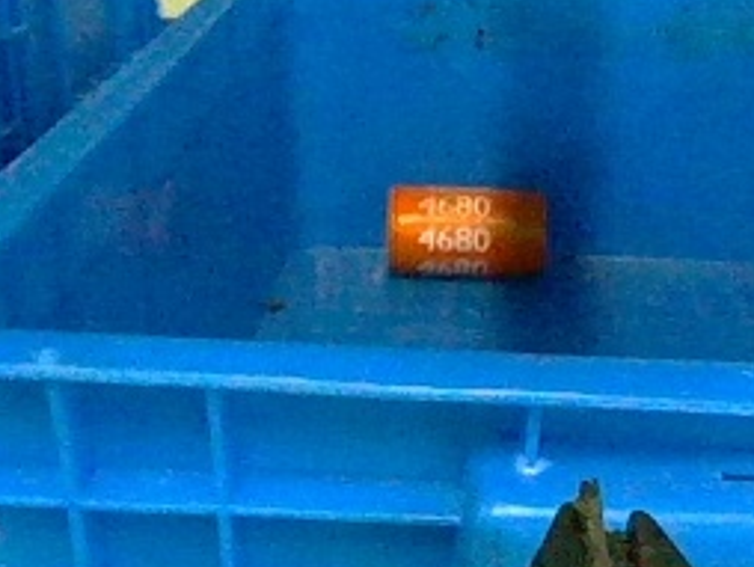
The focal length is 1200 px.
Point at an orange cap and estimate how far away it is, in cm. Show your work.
Location: (464, 227)
Opposite edges: (386, 229), (546, 235)
Apparent size = sqrt((546 - 386)^2 + (235 - 229)^2) = 160 px
True size ≈ 7.9 cm
Depth = focal length * true size / apparent size = 1200 * 7.9 / 160 = 59.2 cm
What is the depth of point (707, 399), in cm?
18.7
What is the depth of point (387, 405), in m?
0.197
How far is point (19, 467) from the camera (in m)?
0.209
